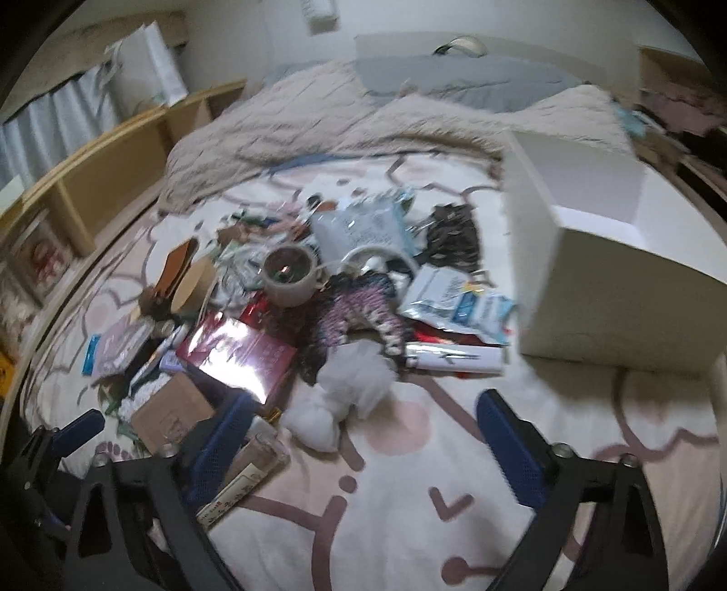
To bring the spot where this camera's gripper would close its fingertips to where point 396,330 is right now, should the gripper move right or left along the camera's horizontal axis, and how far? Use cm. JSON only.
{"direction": "right", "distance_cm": 2.2}

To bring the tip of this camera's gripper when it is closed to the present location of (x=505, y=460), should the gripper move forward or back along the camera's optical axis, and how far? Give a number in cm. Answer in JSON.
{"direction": "back", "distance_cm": 5.0}

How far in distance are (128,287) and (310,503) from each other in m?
0.444

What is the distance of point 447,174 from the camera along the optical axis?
0.417m

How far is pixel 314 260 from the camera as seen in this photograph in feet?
0.698

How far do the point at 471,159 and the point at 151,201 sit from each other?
91.0cm

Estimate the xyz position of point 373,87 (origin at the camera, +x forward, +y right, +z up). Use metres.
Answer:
(0.677, 0.023, 0.716)

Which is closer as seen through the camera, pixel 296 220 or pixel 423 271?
pixel 423 271

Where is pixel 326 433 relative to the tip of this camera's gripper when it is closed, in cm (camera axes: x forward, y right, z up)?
(4.1, -2.7, -4.2)

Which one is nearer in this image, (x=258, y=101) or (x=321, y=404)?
(x=321, y=404)

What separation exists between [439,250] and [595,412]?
0.711 feet

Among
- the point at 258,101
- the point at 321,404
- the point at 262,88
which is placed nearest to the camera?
the point at 321,404

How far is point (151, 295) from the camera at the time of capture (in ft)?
0.896

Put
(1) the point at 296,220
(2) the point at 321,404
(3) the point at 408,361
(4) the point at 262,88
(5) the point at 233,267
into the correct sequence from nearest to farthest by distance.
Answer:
(2) the point at 321,404 < (3) the point at 408,361 < (5) the point at 233,267 < (1) the point at 296,220 < (4) the point at 262,88

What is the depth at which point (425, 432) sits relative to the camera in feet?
0.580

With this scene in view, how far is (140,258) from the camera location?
0.398 meters

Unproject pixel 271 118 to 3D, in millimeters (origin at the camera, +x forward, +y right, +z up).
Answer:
(597, -257, 527)

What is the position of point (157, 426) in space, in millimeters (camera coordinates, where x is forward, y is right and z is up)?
(167, -168, -91)

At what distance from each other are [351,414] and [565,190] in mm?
441

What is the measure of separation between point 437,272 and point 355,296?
0.085 meters

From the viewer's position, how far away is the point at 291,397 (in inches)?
8.20

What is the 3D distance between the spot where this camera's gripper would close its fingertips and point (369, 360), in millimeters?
52

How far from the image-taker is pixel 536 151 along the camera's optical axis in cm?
30.8

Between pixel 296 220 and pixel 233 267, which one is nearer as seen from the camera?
pixel 233 267

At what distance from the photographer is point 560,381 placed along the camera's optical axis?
17.8 cm

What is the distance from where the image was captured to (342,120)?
2.050 ft

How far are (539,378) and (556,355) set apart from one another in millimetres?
27
